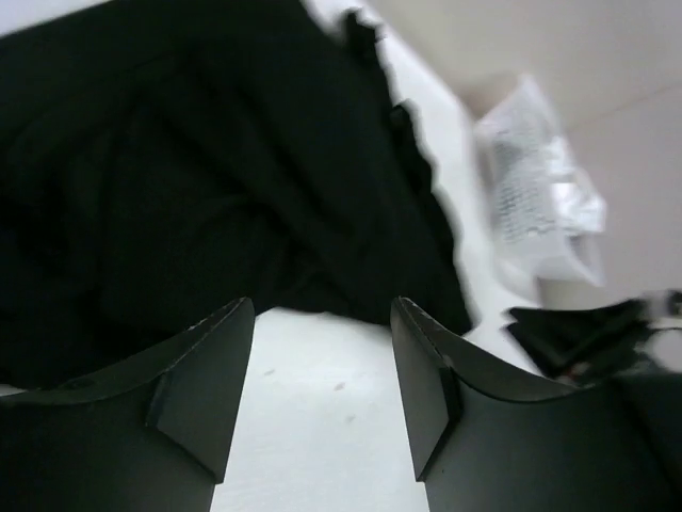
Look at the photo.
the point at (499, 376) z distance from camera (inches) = 3.0
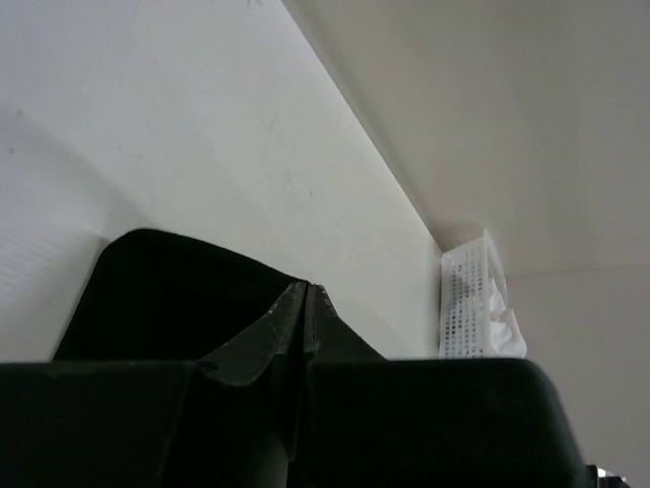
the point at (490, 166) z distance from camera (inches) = 27.3
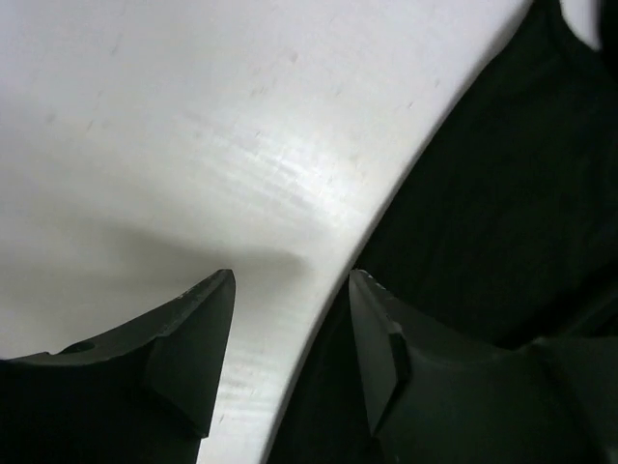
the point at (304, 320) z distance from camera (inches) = 6.8
